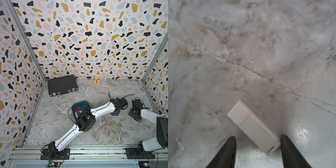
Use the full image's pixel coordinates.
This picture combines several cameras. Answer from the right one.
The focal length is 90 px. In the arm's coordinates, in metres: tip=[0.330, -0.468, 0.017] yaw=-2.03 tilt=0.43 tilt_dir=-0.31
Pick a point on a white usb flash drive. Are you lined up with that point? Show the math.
White usb flash drive: pixel (252, 126)
Where the gripper would land: (258, 139)
Error right in the image: about -0.005 m
Error up in the image: about 0.015 m
Image right, in the arm's axes = (cos(yaw), sin(yaw)) = (cos(-2.03), sin(-2.03)) = (-0.443, -0.896)
Image up, in the arm's axes = (-sin(yaw), cos(yaw)) = (0.896, -0.443)
Move = error right * image right + error up * image up = -0.005 * (-0.443, -0.896) + 0.015 * (0.896, -0.443) = (0.016, -0.002) m
Goal = tip + move = (0.330, -0.468) + (0.016, -0.002) = (0.346, -0.470) m
Distance to move = sqrt(0.016^2 + (-0.002)^2) = 0.016 m
Lined up (within 0.02 m)? 0.016 < 0.02, so yes
